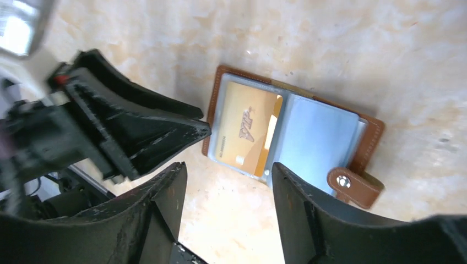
the gold card width across:
5 cm
approx. length of the gold card:
8 cm
front-most of the gold card, the leather cover located at (370, 187):
The leather cover
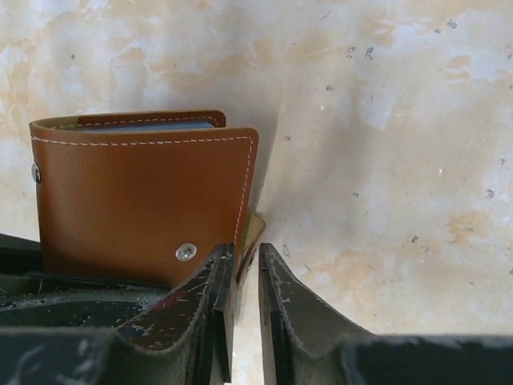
the leather cover width across:
8 cm
